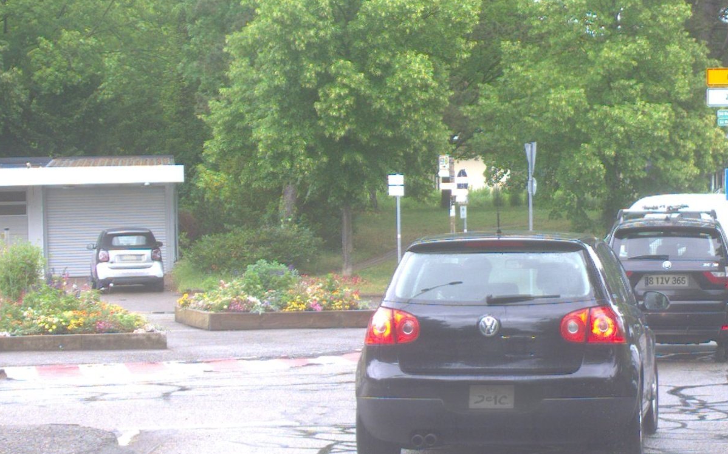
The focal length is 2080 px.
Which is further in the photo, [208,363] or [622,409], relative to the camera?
[208,363]

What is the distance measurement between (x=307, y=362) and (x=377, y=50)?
83.7 ft

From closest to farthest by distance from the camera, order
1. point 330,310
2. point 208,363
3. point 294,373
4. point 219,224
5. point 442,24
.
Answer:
1. point 294,373
2. point 208,363
3. point 330,310
4. point 442,24
5. point 219,224

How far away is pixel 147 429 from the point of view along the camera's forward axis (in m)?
15.5

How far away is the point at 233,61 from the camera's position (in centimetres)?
6078

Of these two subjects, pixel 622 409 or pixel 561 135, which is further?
pixel 561 135

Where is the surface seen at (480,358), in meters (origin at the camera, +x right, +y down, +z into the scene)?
(0.67, 0.74, 11.80)

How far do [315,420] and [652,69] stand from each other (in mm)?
37955

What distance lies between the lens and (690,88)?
170ft

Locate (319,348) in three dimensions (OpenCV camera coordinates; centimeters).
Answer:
(-52, 142, 2436)

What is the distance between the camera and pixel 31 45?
77647 mm

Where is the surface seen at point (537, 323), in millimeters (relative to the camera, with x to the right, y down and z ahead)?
(982, 544, 11770)

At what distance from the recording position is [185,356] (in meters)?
23.4

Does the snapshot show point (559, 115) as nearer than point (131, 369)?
No

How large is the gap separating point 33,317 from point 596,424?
14077mm

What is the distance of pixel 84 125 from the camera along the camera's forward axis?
73.0m

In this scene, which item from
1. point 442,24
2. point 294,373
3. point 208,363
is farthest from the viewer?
point 442,24

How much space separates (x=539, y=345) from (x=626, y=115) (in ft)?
130

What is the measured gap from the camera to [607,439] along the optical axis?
11772 mm

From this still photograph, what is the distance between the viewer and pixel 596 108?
5131 cm

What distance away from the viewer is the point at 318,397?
18.7 metres

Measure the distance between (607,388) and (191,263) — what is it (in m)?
46.7

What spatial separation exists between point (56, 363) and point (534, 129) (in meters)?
30.9
